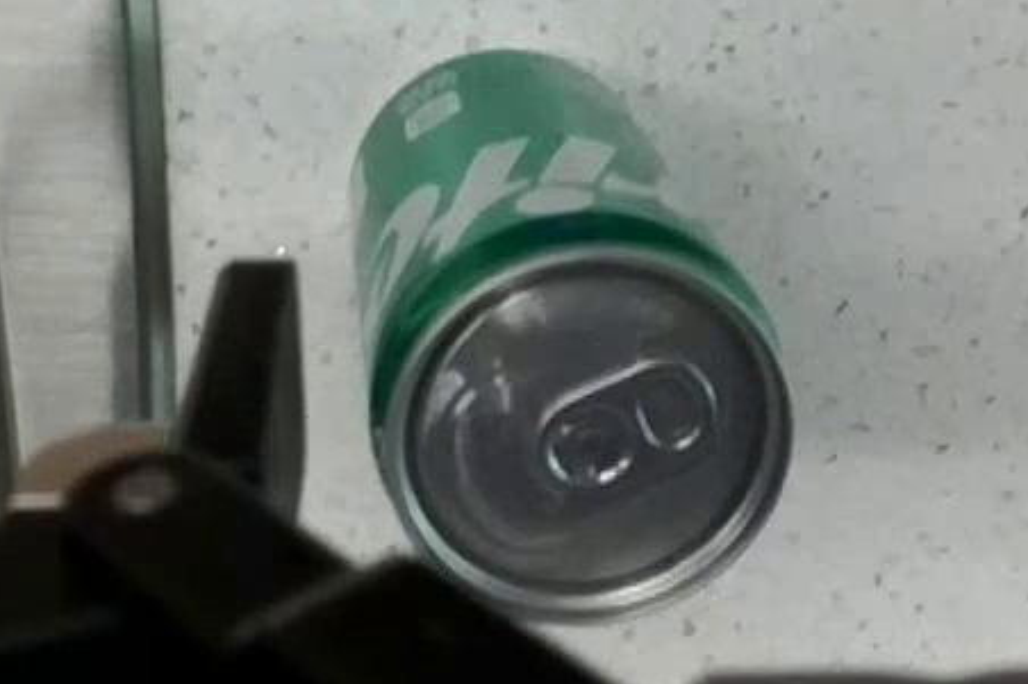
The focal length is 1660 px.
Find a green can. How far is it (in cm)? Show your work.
Location: (574, 369)
Opposite edges: (369, 353), (762, 310)
Apparent size = √((762 − 369)² + (353 − 310)²) = 395 px
Physical size ≈ 5.2 cm
Distance = focal length × physical size / apparent size = 1660 × 5.2 / 395 = 21.9 cm
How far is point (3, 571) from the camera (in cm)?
11.3
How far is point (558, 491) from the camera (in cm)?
22.3
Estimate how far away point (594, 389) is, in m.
0.219
